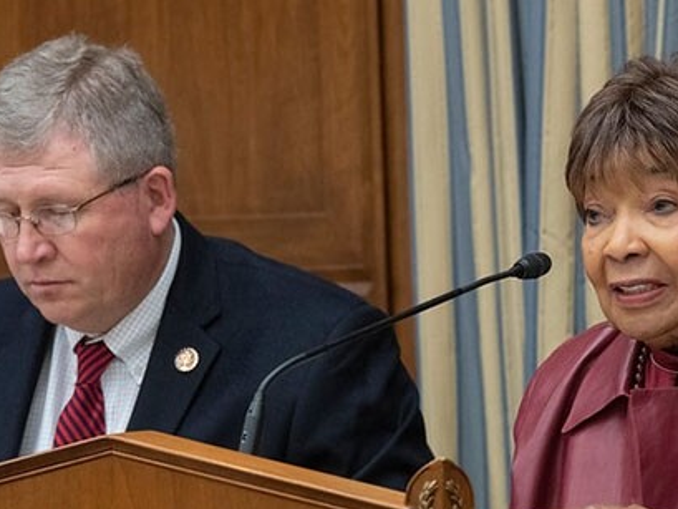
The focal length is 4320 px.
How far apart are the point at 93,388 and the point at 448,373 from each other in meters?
1.76

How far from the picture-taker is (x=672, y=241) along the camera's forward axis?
473 cm

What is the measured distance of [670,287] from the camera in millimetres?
4761

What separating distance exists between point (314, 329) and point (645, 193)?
0.98 metres

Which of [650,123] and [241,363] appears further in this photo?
[241,363]

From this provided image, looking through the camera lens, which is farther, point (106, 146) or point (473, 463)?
point (473, 463)

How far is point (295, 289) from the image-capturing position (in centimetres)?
580

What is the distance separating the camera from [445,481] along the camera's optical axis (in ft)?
11.0

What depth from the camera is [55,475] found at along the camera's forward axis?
361cm

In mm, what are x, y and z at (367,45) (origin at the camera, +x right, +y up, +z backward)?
(51, 375, -7767)

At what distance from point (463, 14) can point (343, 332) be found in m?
1.66

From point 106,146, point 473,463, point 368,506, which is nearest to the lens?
point 368,506

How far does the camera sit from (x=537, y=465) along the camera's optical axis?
5073 millimetres

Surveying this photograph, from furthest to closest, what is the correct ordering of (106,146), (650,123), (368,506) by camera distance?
(106,146) → (650,123) → (368,506)

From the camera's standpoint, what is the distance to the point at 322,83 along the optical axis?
784cm

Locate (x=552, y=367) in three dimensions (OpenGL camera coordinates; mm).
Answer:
(259, -137, -5236)

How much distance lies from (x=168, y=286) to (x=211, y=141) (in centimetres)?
218

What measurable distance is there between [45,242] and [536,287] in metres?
1.70

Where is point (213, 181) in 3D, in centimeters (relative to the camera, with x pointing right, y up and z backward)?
(-23, 13, -797)

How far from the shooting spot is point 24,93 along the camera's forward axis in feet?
18.4

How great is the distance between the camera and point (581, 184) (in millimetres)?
4838

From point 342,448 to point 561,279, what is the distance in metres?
1.69
